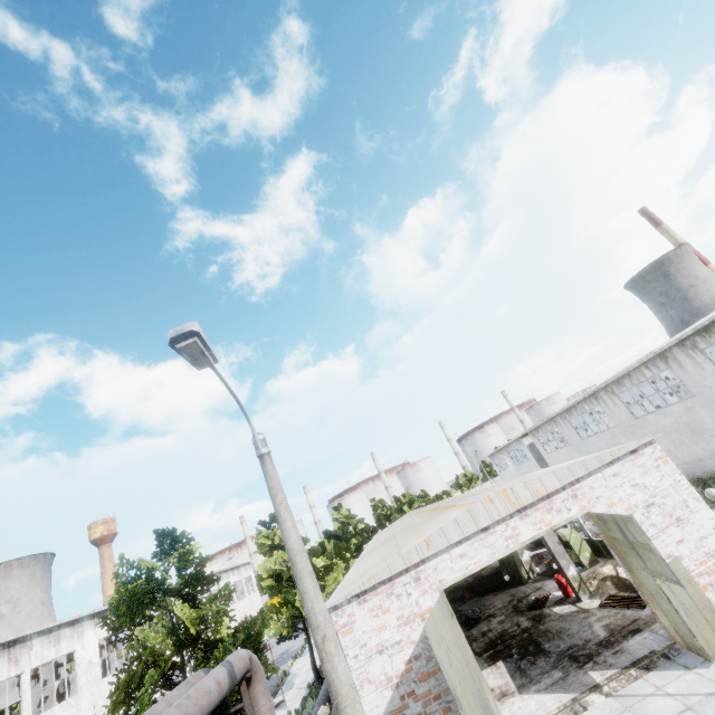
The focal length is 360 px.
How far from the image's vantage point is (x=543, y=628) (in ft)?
48.9

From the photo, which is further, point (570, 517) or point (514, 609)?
point (514, 609)

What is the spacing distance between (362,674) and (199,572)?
5801mm

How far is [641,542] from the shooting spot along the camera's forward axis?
9609 mm

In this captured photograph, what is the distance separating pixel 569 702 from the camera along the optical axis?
1024 centimetres

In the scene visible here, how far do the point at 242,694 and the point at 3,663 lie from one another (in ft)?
78.7

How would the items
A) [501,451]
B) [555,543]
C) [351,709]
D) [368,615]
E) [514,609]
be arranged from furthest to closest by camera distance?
[501,451]
[514,609]
[555,543]
[368,615]
[351,709]

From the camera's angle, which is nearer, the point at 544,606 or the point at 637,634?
the point at 637,634

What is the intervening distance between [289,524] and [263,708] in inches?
259

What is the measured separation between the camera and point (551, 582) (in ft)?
62.6

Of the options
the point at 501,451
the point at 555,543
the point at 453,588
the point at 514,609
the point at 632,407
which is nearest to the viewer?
the point at 555,543

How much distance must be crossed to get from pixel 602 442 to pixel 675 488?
2180cm

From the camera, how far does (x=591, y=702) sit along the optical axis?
391 inches

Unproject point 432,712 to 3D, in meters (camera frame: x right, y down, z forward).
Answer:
(2.16, 10.15, 10.23)

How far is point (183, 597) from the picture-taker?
10859mm

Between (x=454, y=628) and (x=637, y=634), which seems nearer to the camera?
(x=454, y=628)

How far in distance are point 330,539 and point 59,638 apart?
23456 mm

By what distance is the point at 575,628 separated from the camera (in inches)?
540

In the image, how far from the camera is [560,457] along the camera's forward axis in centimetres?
3853

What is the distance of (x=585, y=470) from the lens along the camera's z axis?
1224 cm

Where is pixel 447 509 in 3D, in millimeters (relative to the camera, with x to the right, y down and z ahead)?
(4127, 6998, 16406)

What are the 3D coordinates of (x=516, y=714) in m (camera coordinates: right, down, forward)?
(4.81, 10.78, 10.80)

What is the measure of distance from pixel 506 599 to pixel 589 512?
11.6 meters
